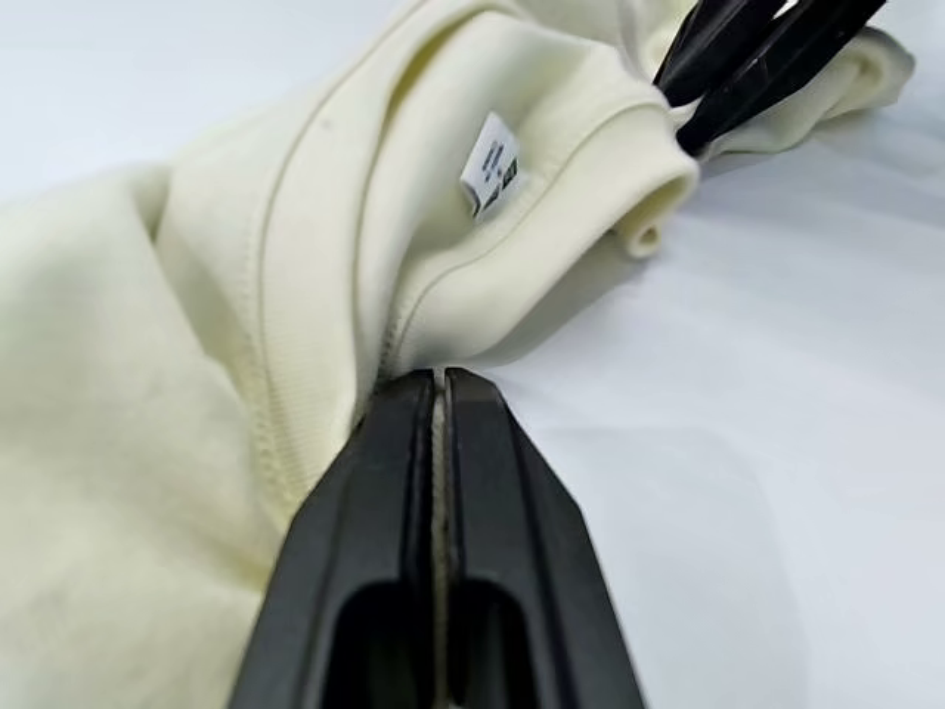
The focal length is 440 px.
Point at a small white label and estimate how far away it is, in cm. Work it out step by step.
Location: (490, 173)
Edge pixels: (472, 213), (510, 130)
Span in the image = sqrt((510 - 472)**2 + (213 - 130)**2) = 91 px
Real span ~ 2.1 cm
Distance = focal length * real span / span in the image = 440 * 2.1 / 91 = 10.2 cm
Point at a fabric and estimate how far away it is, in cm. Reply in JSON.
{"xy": [166, 421], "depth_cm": 7.6}
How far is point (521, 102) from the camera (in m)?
0.10
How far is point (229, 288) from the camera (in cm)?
8.2
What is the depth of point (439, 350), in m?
0.09
